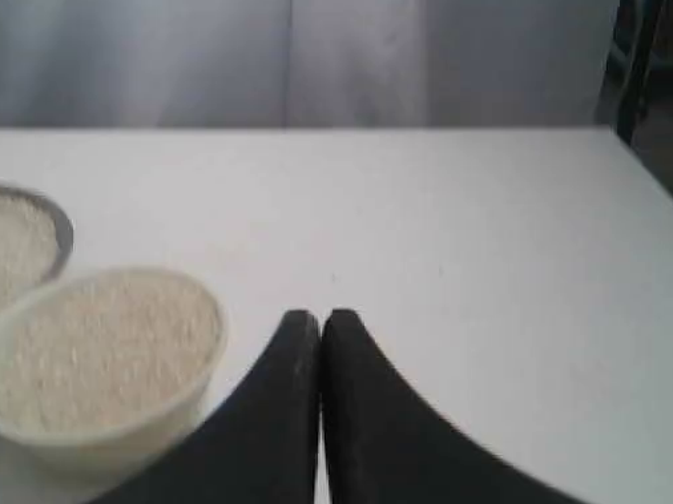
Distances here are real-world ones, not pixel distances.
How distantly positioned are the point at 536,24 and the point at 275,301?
60.3cm

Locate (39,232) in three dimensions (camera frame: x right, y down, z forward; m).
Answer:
(-0.209, -0.014, 0.456)

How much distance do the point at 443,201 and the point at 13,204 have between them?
34.5cm

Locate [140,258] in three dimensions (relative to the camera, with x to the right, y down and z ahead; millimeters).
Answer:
(-149, 5, 494)

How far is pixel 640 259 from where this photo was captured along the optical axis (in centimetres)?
50.0

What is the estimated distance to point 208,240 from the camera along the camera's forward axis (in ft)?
1.691

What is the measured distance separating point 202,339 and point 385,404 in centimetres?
26.8

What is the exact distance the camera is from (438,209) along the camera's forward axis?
55.7 cm

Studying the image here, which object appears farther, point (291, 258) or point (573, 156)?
point (573, 156)

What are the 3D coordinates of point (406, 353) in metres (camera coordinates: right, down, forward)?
(0.043, 0.062, 0.413)

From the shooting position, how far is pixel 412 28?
0.802 meters

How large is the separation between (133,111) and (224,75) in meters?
0.142

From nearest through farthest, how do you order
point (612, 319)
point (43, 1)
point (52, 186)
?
point (612, 319)
point (52, 186)
point (43, 1)

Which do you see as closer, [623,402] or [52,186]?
[623,402]

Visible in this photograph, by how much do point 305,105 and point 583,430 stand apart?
0.597 metres

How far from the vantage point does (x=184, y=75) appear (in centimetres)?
86.2

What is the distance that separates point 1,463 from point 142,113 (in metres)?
0.638

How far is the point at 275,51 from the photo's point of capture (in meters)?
0.841

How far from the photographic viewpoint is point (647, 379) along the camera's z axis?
0.398 m

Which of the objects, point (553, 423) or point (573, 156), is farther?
point (573, 156)

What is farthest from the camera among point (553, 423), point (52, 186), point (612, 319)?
point (52, 186)

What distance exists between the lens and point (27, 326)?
0.353 metres

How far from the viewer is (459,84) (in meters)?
0.868
